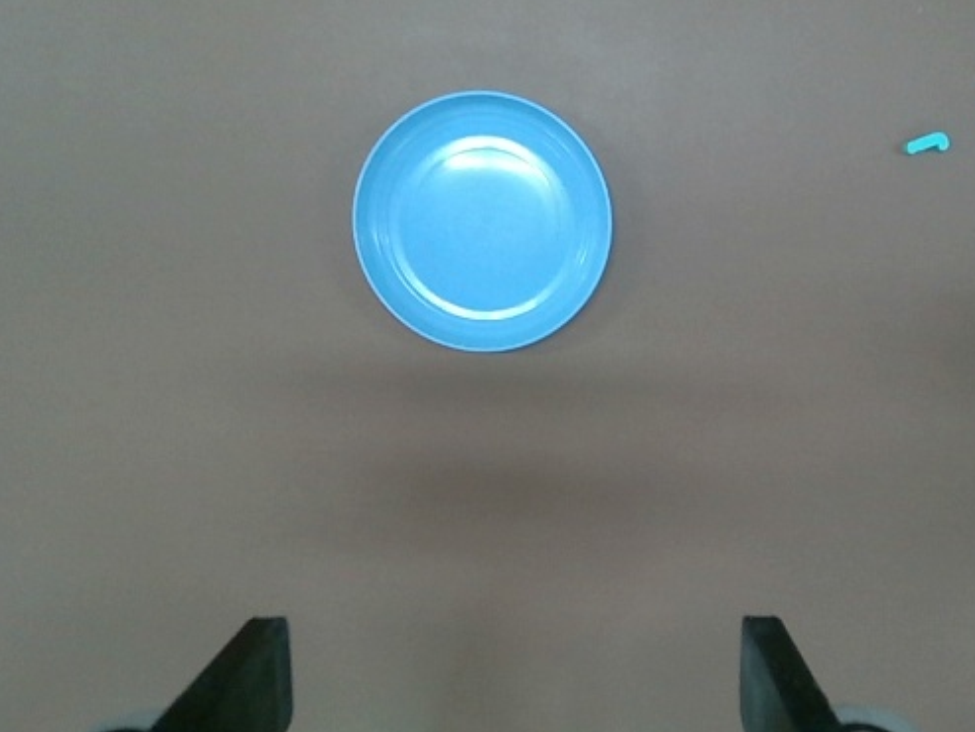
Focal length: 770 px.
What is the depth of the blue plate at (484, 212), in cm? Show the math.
True size ≈ 19.6 cm
Edge pixels: (481, 91), (481, 350)
Size in the image = 350 − 91 = 259 px
Depth = focal length × true size ÷ size in the image = 770 × 19.6 ÷ 259 = 58.3 cm
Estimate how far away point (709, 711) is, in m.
0.696
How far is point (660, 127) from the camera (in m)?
0.597
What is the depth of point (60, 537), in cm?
65.4
